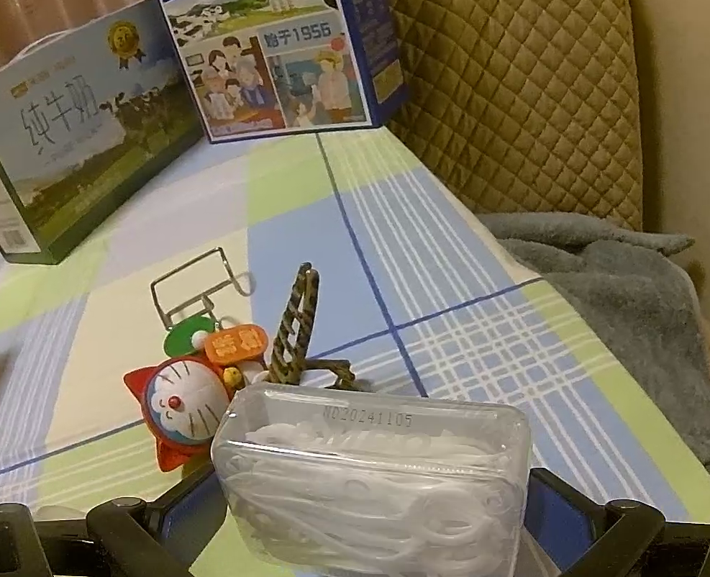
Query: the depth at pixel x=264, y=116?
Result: 0.57 metres
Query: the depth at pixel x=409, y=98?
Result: 0.60 metres
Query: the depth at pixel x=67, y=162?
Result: 0.48 metres
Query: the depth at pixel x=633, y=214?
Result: 0.74 metres
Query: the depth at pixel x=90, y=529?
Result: 0.08 metres
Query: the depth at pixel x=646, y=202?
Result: 0.84 metres
